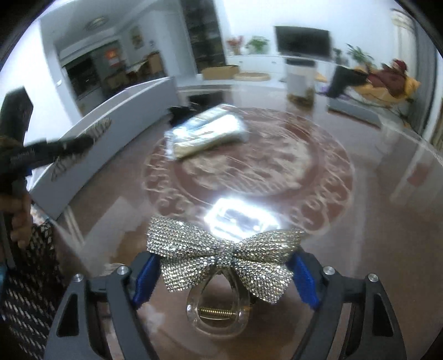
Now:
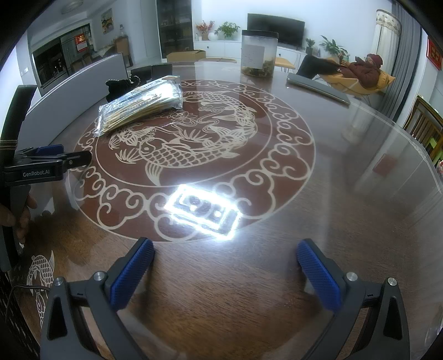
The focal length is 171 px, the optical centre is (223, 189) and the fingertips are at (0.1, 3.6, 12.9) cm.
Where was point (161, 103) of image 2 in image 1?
[228, 134]
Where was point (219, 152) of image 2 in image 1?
[286, 182]
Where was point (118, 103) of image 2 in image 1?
[186, 131]
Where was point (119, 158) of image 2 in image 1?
[199, 182]
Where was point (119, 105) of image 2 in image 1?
[187, 132]
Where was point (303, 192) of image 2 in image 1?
[347, 210]
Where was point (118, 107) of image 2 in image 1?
[187, 135]
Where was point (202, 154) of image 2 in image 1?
[273, 184]
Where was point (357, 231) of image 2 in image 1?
[393, 239]
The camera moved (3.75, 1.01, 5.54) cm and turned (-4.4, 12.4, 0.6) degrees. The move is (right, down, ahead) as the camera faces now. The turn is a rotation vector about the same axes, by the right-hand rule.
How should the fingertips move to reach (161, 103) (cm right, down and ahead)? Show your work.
Match in image 1: (228, 134)
Lens distortion: too large to triangulate
Depth ≈ 21.3 cm
Right of the camera ≈ -9.1 cm
Down from the camera ≈ -12.5 cm
Offset = (right, down, depth) − fingertips = (-9.1, -12.5, 21.3) − (0.1, 3.6, 12.9) = (-9.2, -16.1, 8.4) cm
Between the fingers? no
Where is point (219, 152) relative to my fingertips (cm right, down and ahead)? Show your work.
Match in image 1: (286, 182)
Lens distortion: too large to triangulate
Depth ≈ 17.3 cm
Right of the camera ≈ -0.5 cm
Down from the camera ≈ -3.9 cm
Offset = (right, down, depth) − fingertips = (-0.5, -3.9, 17.3) − (0.1, 3.6, 12.9) = (-0.6, -7.5, 4.4) cm
Between the fingers? no
